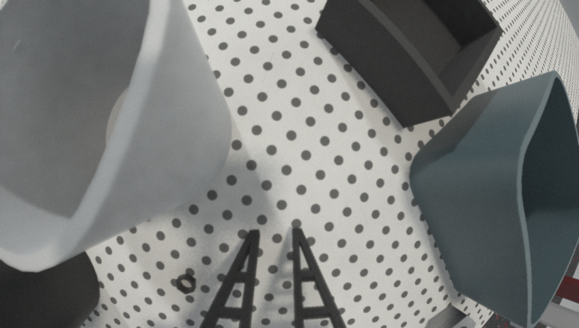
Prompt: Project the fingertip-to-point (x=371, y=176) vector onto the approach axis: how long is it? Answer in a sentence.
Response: Measured along the approach axis, the fingertips are short of point (x=371, y=176) by 2.1 cm.

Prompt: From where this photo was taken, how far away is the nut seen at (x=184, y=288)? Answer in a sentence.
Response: From where the picture was taken, the nut seen at (x=184, y=288) is about 10.5 cm away.

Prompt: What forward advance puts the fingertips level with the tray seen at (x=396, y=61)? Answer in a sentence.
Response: Along the gripper's pointing direction, the tray seen at (x=396, y=61) lies ahead of the fingertips by 1.9 cm.

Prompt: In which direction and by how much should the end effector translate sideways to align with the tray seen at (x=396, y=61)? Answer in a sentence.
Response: The left/right gap between the gripper fingers and the tray seen at (x=396, y=61) measures 5.4 cm to the right.

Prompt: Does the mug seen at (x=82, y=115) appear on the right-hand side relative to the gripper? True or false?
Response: false

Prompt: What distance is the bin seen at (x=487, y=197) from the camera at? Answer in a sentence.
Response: Looking through the camera, the bin seen at (x=487, y=197) is about 7.0 cm away.

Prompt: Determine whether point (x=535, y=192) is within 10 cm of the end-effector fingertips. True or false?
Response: false

